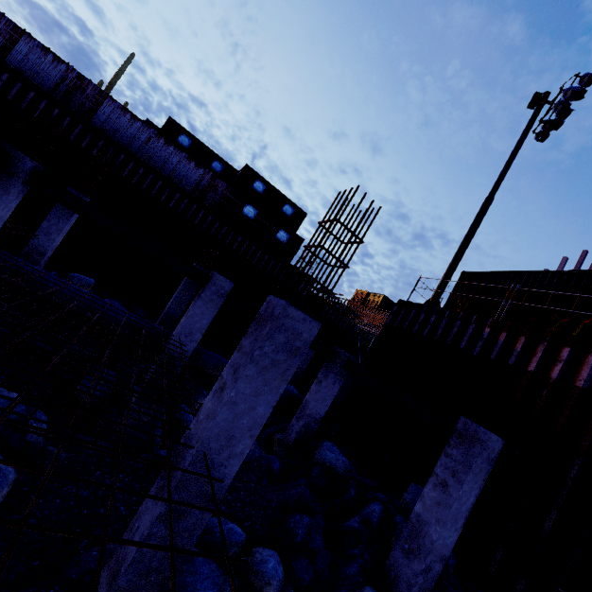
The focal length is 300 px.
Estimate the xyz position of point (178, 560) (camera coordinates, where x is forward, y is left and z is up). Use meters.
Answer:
(3.56, 1.39, -3.11)

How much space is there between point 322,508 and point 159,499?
6585 millimetres

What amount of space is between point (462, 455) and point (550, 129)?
15921 millimetres

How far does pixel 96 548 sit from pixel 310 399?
266 inches

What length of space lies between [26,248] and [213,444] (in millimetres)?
11258

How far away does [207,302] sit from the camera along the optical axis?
818cm

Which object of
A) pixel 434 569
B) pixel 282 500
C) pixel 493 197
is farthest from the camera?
pixel 493 197

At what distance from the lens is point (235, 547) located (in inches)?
192

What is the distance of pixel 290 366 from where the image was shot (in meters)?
3.80

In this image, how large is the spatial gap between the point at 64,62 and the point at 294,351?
20.9m

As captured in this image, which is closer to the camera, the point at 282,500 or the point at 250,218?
the point at 282,500

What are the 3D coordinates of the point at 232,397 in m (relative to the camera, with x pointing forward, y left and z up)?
(3.54, 0.75, -1.19)

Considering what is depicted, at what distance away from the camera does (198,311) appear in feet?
26.6

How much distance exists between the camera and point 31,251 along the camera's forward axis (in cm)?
1039

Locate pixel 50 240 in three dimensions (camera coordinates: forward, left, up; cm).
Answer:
(1057, 864, 195)

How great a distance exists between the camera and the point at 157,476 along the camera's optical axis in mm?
7254

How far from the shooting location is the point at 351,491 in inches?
325

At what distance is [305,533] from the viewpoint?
6472mm

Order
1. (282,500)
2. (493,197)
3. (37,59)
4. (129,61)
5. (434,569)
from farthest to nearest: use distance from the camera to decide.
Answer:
(129,61) > (37,59) > (493,197) > (282,500) > (434,569)

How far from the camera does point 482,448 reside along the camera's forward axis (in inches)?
226

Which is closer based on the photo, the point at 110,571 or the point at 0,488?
the point at 110,571

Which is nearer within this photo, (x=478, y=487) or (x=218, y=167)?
(x=478, y=487)

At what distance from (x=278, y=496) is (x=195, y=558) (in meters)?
3.36
